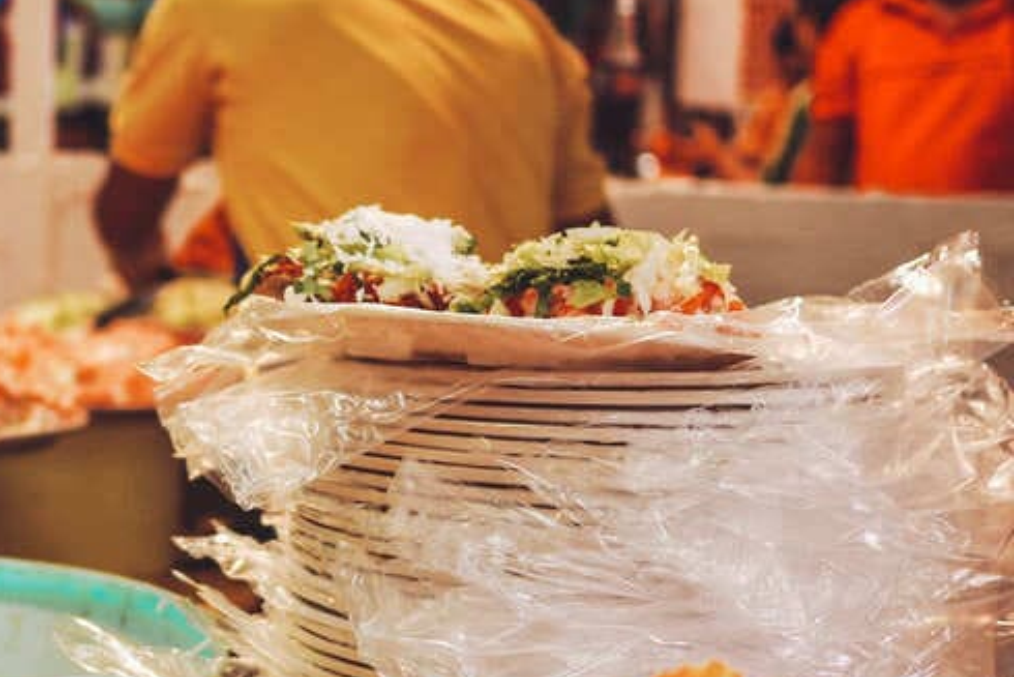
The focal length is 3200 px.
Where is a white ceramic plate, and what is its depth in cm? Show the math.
Position in the image: (543, 338)
Opposite edges: (344, 334), (754, 346)
Size in the image = √((754 − 344)² + (346 − 334)²) = 410 px
Real size ≈ 20.9 cm
Depth = focal length × real size ÷ size in the image = 3200 × 20.9 ÷ 410 = 163.1 cm
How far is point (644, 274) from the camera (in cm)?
169.7
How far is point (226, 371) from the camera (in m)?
1.777
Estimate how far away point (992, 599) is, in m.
1.705
